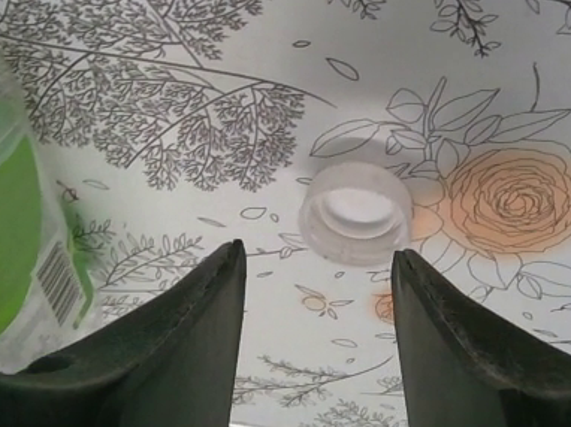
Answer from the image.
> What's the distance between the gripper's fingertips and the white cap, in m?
0.024 meters
